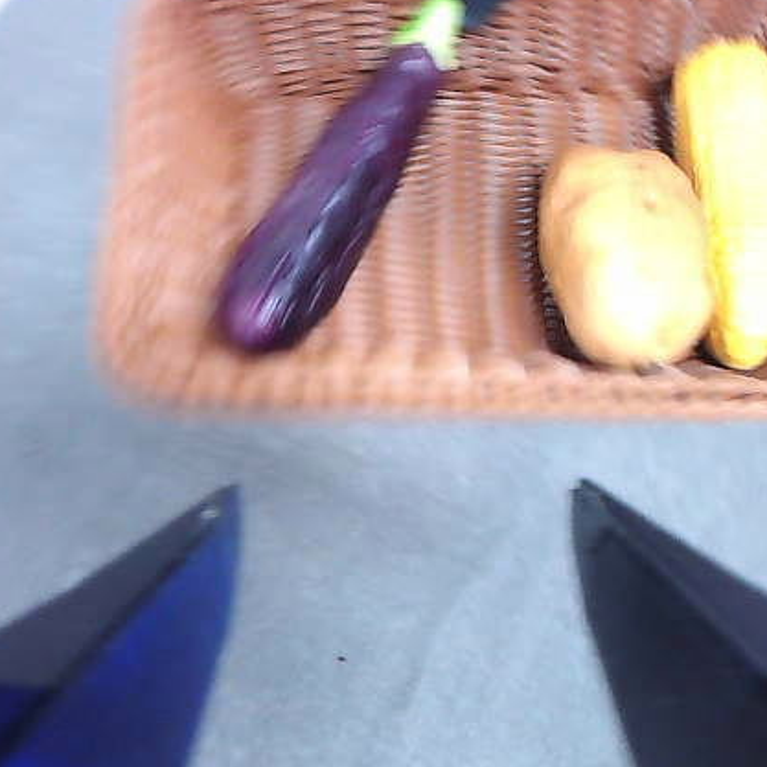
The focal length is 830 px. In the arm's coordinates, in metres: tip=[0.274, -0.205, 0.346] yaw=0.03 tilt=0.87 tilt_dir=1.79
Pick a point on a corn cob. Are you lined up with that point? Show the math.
Corn cob: pixel (736, 195)
Going straight down, the gripper lands at: (549, 699)
Gap right in the picture ≈ 0.101 m
Gap up in the picture ≈ 0.175 m
Picture right, in the arm's axes = (cos(yaw), sin(yaw)) = (cos(0.03), sin(0.03)) = (1.000, 0.030)
Picture up, in the arm's axes = (-sin(yaw), cos(yaw)) = (-0.030, 1.000)
Move = gap right * picture right + gap up * picture up = 0.101 * (1.000, 0.030) + 0.175 * (-0.030, 1.000) = (0.096, 0.178) m
New position = tip + move = (0.274, -0.205) + (0.096, 0.178) = (0.370, -0.027) m
Distance to move = sqrt(0.096^2 + 0.178^2) = 0.202 m
Lined up (within 0.02 m)? 0.202 >= 0.02, so no
